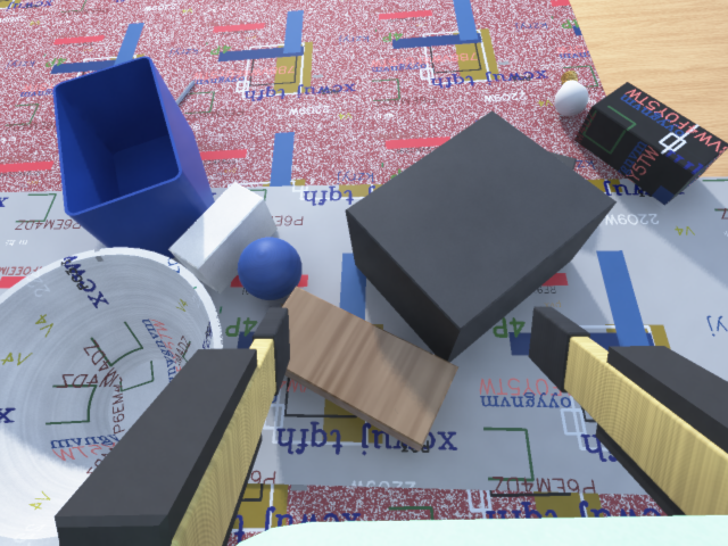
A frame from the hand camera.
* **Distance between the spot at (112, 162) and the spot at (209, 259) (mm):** 157 millimetres
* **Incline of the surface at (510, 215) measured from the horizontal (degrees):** 0°
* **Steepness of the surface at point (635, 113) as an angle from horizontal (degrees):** 0°
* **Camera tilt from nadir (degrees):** 27°
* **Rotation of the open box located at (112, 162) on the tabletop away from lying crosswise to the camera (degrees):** 67°
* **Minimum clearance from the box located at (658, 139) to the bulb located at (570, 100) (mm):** 13 millimetres
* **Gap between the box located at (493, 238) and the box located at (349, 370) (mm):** 6 millimetres
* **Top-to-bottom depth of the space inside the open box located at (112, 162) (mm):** 66 millimetres
